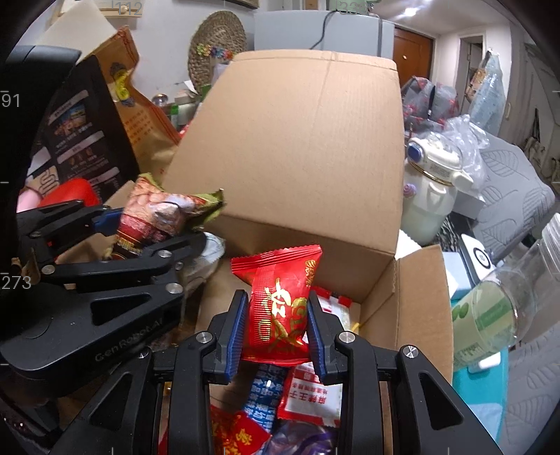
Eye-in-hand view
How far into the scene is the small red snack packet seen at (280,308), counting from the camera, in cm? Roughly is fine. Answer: It's 9 cm away.
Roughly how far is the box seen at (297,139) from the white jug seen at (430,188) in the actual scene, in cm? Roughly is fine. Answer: Somewhere around 17 cm.
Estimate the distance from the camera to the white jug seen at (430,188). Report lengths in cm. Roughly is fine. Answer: 21 cm.
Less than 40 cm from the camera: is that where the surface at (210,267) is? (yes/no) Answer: Yes.
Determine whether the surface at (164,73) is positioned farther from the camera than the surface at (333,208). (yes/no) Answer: Yes.
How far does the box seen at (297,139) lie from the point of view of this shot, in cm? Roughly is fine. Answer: 18 cm, roughly.
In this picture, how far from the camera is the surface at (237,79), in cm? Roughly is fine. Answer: Its depth is about 21 cm.
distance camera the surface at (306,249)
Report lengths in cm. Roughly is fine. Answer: 12 cm or so.
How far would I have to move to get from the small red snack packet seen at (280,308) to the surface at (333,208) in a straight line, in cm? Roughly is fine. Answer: It comes to 10 cm.
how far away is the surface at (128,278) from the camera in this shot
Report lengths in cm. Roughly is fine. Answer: About 8 cm.
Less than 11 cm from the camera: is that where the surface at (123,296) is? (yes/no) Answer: Yes.
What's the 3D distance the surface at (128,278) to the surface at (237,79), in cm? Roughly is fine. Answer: Approximately 25 cm.
